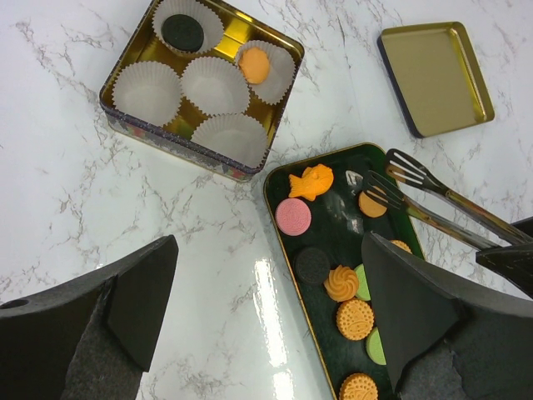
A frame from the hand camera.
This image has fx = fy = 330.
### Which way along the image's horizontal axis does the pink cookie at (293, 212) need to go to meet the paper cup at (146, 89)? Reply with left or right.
Left

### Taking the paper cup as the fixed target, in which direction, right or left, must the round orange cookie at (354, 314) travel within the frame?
Left

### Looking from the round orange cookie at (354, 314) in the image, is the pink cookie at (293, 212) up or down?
Up

